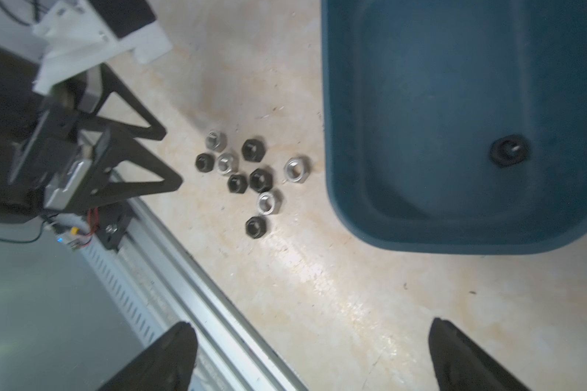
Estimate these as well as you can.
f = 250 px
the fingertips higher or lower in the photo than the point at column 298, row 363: higher
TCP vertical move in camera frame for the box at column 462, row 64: up
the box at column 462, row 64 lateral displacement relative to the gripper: 126 millimetres right
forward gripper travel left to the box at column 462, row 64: 173 millimetres
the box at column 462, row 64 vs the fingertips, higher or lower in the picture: higher
